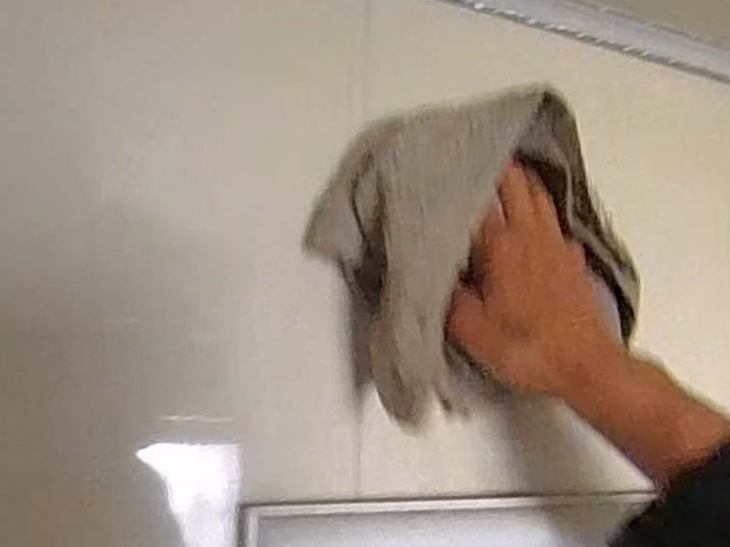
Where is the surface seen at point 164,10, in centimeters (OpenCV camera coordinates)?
(-10.0, -13.3, 40.2)

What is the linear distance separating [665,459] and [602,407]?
0.106 ft

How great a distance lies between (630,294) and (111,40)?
304 mm

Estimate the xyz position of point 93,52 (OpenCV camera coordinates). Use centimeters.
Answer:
(-13.3, -10.9, 39.7)

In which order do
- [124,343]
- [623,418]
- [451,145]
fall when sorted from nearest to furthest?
[623,418] → [451,145] → [124,343]

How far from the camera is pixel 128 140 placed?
0.41 metres

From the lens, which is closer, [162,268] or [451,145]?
[451,145]

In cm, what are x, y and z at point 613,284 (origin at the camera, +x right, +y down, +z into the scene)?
(13.9, 0.6, 40.7)

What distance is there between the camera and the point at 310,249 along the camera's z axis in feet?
1.29

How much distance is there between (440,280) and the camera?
32.5cm

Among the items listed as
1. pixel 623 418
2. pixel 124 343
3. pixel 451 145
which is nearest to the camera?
pixel 623 418

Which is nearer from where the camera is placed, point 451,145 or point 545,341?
point 545,341

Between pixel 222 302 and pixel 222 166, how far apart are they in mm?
73

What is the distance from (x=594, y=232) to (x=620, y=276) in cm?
2.9

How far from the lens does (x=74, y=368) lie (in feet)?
1.32

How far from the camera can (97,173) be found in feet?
1.34

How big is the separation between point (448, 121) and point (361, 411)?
15.5 cm

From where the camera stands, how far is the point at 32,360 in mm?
396

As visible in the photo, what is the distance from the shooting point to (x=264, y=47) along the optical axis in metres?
0.41

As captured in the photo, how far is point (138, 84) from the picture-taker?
0.40 meters

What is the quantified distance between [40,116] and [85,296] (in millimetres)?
91

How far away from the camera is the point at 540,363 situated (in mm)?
325
